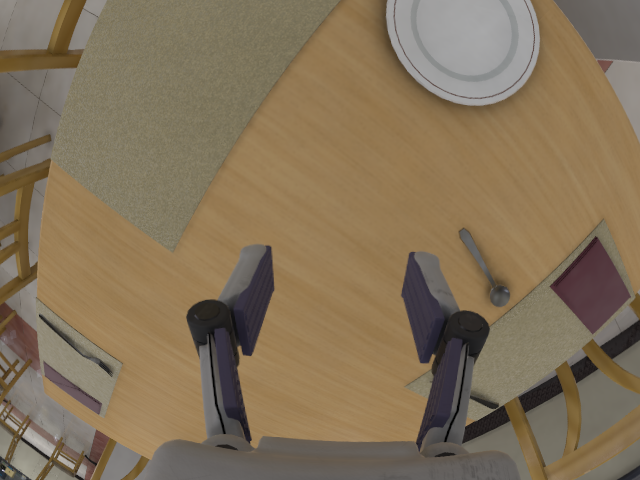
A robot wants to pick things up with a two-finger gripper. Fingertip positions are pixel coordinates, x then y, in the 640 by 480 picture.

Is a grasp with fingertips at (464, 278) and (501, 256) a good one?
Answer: Yes

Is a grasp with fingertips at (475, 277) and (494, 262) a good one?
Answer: Yes

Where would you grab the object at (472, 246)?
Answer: [[476, 280], [498, 267]]

